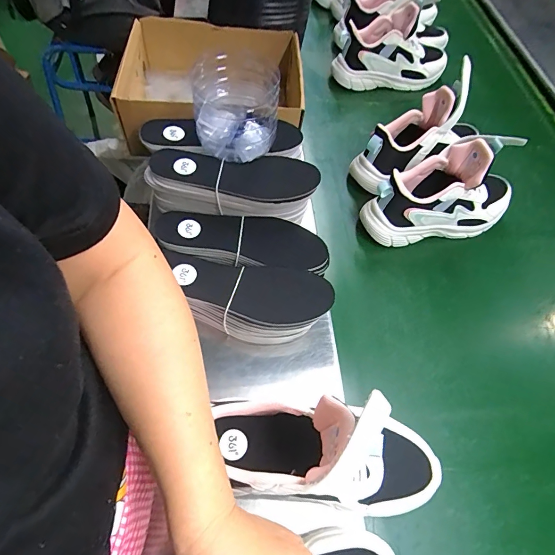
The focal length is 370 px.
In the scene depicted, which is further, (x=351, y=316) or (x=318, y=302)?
(x=351, y=316)

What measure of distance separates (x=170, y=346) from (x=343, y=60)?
71.2cm

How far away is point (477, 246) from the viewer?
60.8 cm

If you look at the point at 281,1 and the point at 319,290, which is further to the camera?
the point at 281,1

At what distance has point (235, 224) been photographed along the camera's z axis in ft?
1.580

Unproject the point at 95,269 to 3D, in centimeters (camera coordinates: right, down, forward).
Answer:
(-11.3, -0.5, 23.2)

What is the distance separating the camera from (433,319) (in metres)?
0.527

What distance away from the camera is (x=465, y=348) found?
52.1 centimetres

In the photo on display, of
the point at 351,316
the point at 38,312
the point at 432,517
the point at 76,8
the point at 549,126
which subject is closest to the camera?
the point at 38,312

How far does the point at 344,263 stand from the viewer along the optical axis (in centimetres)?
57.6

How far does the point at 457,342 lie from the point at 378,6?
0.674 meters

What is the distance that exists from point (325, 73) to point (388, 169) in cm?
34.0

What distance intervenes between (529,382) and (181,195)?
0.528m

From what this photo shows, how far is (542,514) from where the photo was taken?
408mm

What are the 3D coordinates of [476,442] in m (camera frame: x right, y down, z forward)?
(0.233, 0.193, 0.439)

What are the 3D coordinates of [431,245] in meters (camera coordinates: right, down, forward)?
(0.243, -0.050, 0.588)

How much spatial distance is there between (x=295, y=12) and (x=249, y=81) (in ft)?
0.835

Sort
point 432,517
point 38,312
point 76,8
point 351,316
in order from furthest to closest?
point 76,8
point 351,316
point 432,517
point 38,312

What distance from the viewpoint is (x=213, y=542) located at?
0.214 m

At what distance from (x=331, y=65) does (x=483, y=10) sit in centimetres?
46.5

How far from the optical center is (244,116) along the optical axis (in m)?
0.483

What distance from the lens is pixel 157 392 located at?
0.765 feet

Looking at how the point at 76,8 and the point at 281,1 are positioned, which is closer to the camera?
the point at 281,1
